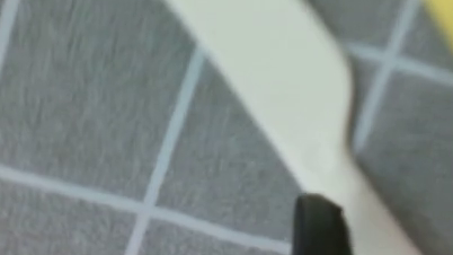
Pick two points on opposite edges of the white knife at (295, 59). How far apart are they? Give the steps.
Actual span ~ 2.3 cm
Endpoints: (240, 99), (331, 33)
Apparent span = sqrt((331 - 240)**2 + (99 - 33)**2) = 112 px
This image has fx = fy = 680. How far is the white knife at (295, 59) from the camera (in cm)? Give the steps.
Depth = focal length * actual span / apparent span = 680 * 2.3 / 112 = 14.0 cm
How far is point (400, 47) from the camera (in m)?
0.143
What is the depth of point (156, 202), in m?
0.149
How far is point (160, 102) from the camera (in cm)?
14.3
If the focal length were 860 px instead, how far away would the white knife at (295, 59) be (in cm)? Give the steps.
Depth = focal length * actual span / apparent span = 860 * 2.3 / 112 = 17.7 cm
